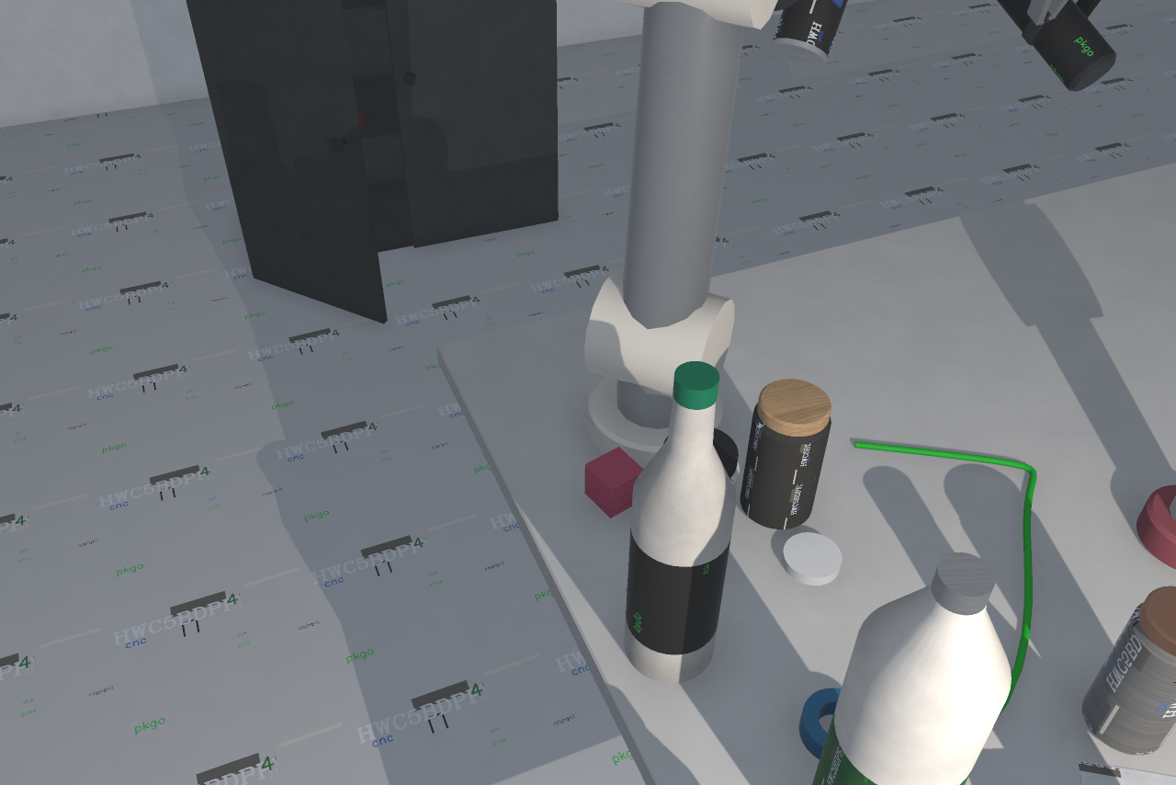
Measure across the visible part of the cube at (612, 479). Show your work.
Physical span ≈ 5.4 cm
Edge pixels: (593, 500), (633, 459)
Span in the image = √((633 - 593)² + (500 - 459)²) = 57 px
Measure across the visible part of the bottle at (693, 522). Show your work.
Physical span ≈ 7.3 cm
Edge pixels: (632, 519), (732, 525)
Span in the image = √((732 - 632)² + (525 - 519)²) = 100 px
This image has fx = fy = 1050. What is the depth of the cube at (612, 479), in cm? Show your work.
Distance from the camera = focal length × physical span / span in the image = 1050 × 5.4 / 57 = 99.5 cm
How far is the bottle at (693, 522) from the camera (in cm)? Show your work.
Distance from the camera = focal length × physical span / span in the image = 1050 × 7.3 / 100 = 76.7 cm
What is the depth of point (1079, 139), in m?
2.94
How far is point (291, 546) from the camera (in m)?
1.81
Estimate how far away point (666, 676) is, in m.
0.86
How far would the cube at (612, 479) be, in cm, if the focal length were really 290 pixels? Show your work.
Distance from the camera = focal length × physical span / span in the image = 290 × 5.4 / 57 = 27.5 cm
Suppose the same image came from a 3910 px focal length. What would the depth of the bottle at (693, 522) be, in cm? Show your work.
Distance from the camera = focal length × physical span / span in the image = 3910 × 7.3 / 100 = 285.4 cm
